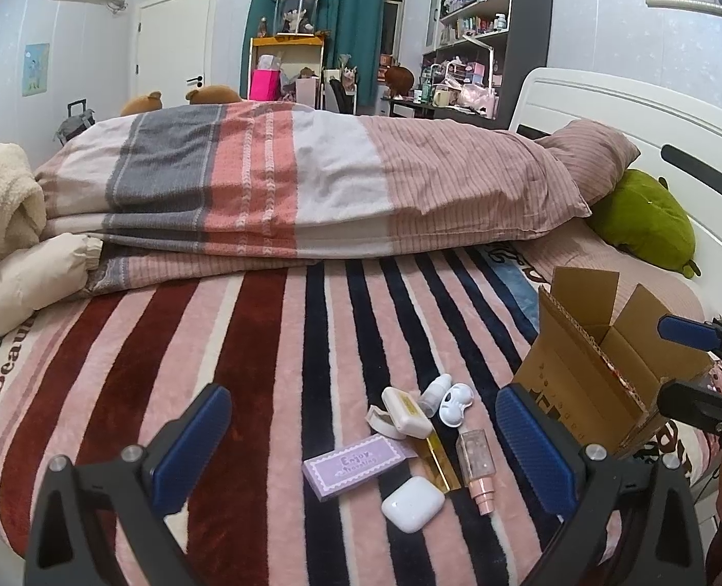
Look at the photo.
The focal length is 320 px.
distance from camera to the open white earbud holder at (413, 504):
231 mm.
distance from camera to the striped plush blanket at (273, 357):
379 mm.
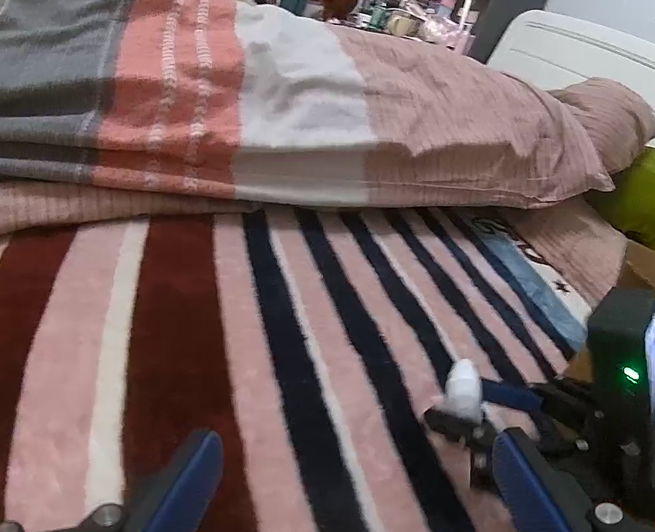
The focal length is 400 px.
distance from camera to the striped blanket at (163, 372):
254 mm.
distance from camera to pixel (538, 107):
578 mm.
